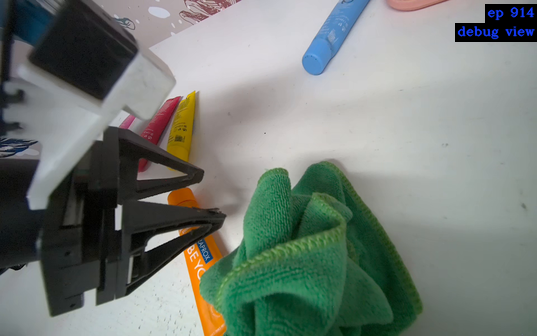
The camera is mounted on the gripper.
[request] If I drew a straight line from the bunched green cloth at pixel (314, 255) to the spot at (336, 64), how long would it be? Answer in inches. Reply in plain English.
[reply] It comes to 7.1 in.
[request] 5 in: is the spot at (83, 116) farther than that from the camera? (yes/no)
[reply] No
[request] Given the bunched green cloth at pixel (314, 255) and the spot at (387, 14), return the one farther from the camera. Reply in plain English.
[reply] The spot at (387, 14), it's more distant.
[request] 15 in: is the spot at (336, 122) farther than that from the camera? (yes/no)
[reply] No
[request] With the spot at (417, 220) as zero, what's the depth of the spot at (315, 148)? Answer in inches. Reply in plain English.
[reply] By about 1.8 in.
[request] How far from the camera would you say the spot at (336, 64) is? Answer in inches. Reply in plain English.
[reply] Around 7.3 in.
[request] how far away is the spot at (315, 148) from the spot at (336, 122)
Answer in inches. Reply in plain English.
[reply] About 1.1 in, straight-line.
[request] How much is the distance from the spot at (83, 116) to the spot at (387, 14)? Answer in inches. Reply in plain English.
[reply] Approximately 9.6 in.
